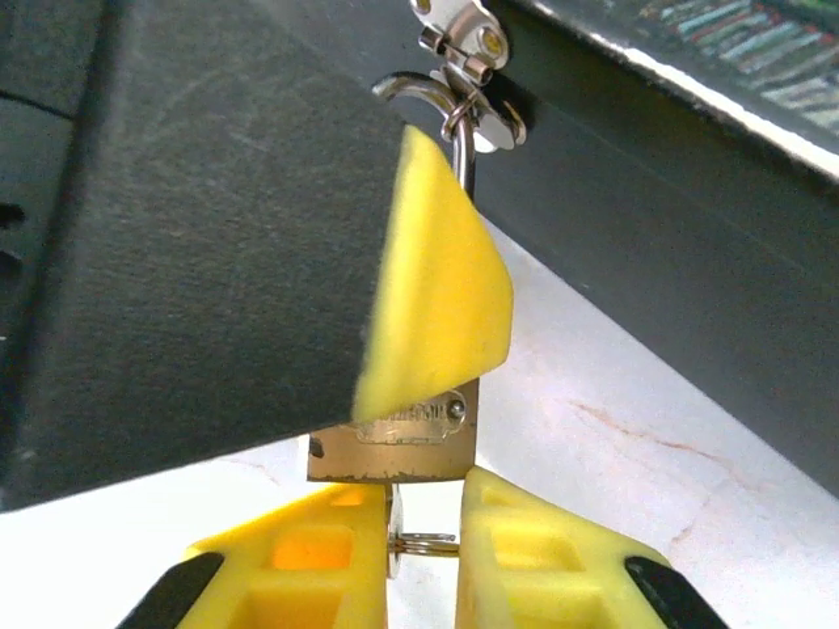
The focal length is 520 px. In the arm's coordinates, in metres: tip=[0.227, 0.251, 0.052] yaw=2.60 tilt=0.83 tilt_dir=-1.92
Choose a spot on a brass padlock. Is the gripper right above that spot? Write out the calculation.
Brass padlock: pixel (393, 450)
Where the gripper would land: (424, 498)
Offset right in the picture ≈ -0.001 m
Offset up in the picture ≈ 0.007 m
Picture right, in the arm's axes = (cos(yaw), sin(yaw)) = (cos(2.60), sin(2.60)) = (-0.857, 0.516)
Picture up, in the arm's axes = (-sin(yaw), cos(yaw)) = (-0.516, -0.857)
Move = offset right × picture right + offset up × picture up = -0.001 × (-0.857, 0.516) + 0.007 × (-0.516, -0.857) = (-0.003, -0.007) m
New position = tip + move = (0.227, 0.251) + (-0.003, -0.007) = (0.224, 0.244) m
Length of the move = √((-0.003)² + (-0.007)²) = 0.008 m
Lined up (within 0.02 m)? 0.008 < 0.02, so yes
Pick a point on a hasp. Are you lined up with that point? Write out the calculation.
Hasp: pixel (459, 33)
Where the gripper would land: (424, 498)
Offset right in the picture ≈ 0.012 m
Offset up in the picture ≈ 0.075 m
Picture right, in the arm's axes = (cos(yaw), sin(yaw)) = (cos(2.60), sin(2.60)) = (-0.857, 0.516)
Picture up, in the arm's axes = (-sin(yaw), cos(yaw)) = (-0.516, -0.857)
Move = offset right × picture right + offset up × picture up = 0.012 × (-0.857, 0.516) + 0.075 × (-0.516, -0.857) = (-0.049, -0.058) m
New position = tip + move = (0.227, 0.251) + (-0.049, -0.058) = (0.178, 0.193) m
Length of the move = √((-0.049)² + (-0.058)²) = 0.076 m
Lined up (within 0.02 m)? 0.076 ≥ 0.02, so no
